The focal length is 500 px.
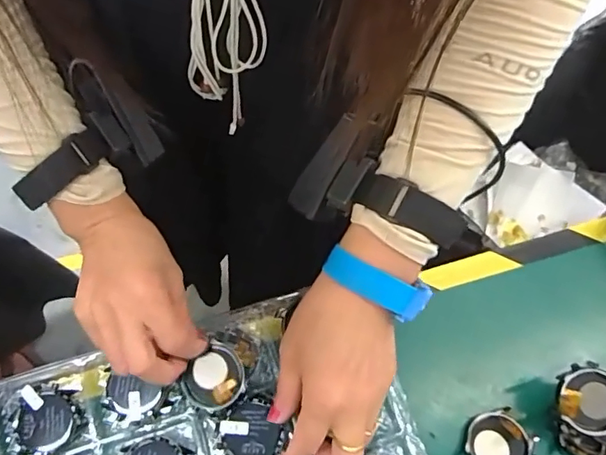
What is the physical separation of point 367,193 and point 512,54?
4.13 inches

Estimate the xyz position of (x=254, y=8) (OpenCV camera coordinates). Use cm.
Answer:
(-3.5, -14.5, 32.9)

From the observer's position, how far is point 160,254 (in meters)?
0.34

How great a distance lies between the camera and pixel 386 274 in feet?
1.04

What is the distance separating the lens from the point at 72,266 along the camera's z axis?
3.659ft

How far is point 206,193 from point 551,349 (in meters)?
0.45

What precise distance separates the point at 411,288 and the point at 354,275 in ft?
0.12

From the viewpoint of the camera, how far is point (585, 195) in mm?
1088

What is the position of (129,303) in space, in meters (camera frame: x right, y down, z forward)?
(-0.113, 0.049, 0.308)

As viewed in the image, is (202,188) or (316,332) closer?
(316,332)

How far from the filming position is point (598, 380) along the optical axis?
0.39 meters

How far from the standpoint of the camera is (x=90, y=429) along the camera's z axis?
0.35 metres

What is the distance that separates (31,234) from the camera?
3.801 feet

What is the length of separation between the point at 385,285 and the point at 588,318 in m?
0.26

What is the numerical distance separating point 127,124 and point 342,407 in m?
0.23

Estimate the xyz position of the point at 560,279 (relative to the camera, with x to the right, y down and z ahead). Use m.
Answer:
(0.231, 0.047, 0.493)

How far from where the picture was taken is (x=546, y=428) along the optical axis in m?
0.40

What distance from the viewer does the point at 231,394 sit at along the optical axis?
0.35 m

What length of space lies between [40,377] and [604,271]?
48.1 centimetres
